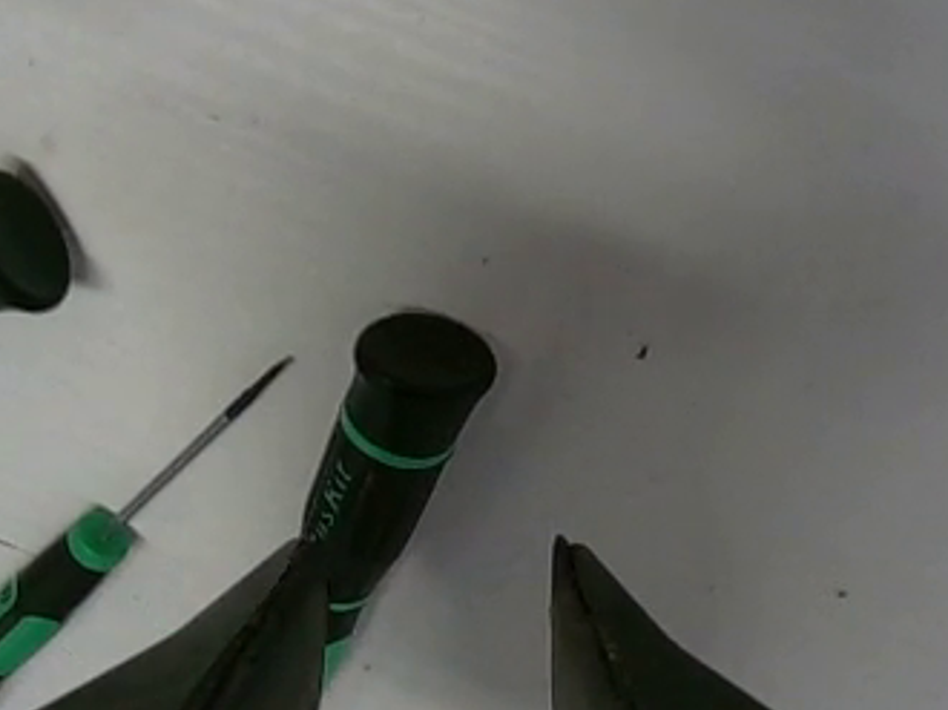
**Question:** Determine if the end effector, advanced 4 cm along its pointing direction, would still be short of the screwdriver at (420, 380). (yes/no)
**Answer:** no

**Question:** What is the lateral distance, with direction, from the gripper tips to the screwdriver at (420, 380) (centimeters)? Use a full sentence.
**Answer:** With respect to the gripper tips, the lateral displacement of the screwdriver at (420, 380) is 0.2 cm to the left.

